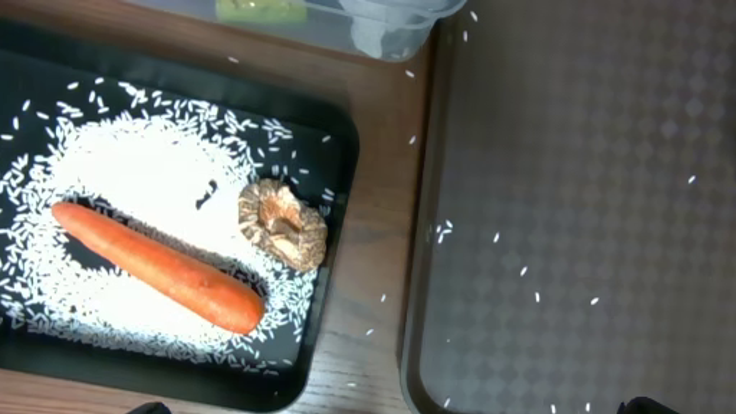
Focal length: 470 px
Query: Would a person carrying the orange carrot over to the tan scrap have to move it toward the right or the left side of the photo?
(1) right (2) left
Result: (1)
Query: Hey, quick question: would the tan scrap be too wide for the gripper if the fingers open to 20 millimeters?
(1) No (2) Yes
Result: (2)
